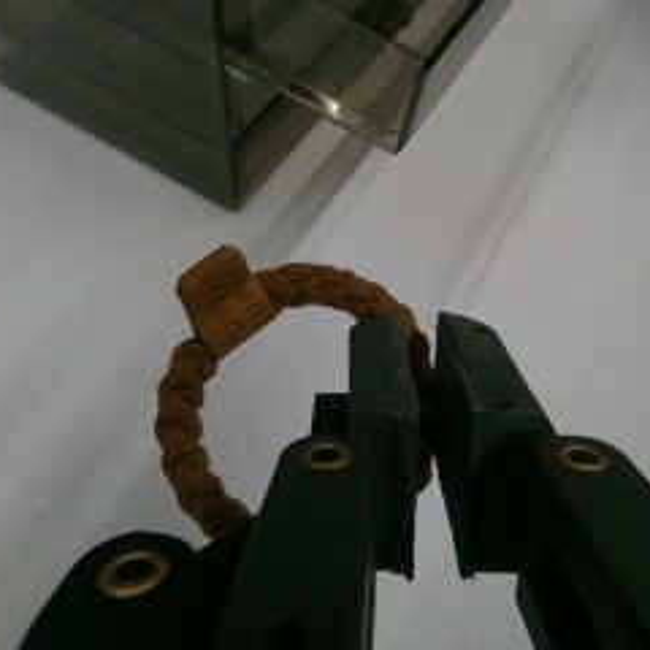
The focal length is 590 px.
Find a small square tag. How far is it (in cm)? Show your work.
Pixel: (226, 299)
Edges: (195, 263), (251, 337)
Span in pixels = sqrt((251 - 195)^2 + (337 - 263)^2) = 93 px
Real span ≈ 1.4 cm
Distance from the camera = focal length * real span / span in pixels = 590 * 1.4 / 93 = 8.9 cm
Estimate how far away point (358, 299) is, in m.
0.097
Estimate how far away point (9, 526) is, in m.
0.179
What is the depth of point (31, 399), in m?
0.197
